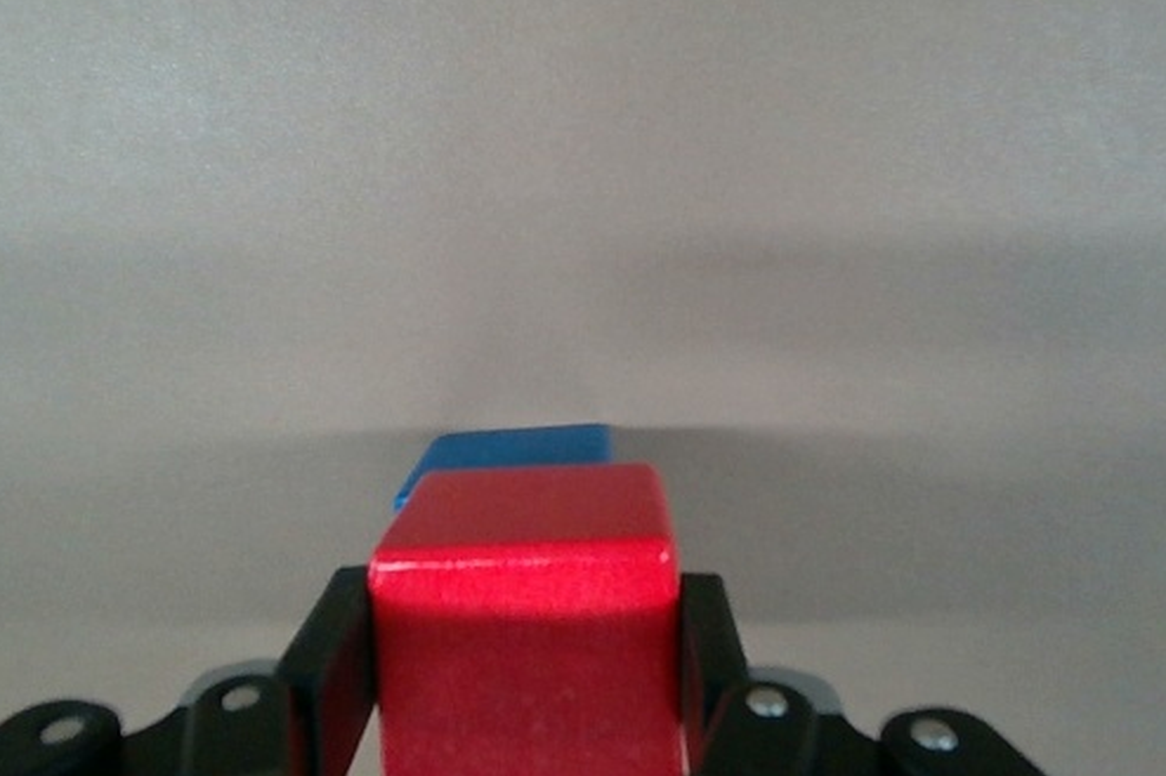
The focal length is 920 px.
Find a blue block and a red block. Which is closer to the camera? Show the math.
Blue block: at (546, 442), depth: about 24.1 cm
Red block: at (525, 583), depth: about 14.3 cm
Compare the depths: 14.3 < 24.1
Closer: red block
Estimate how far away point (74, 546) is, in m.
0.255
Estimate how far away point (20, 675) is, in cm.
26.0
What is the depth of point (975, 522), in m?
0.250
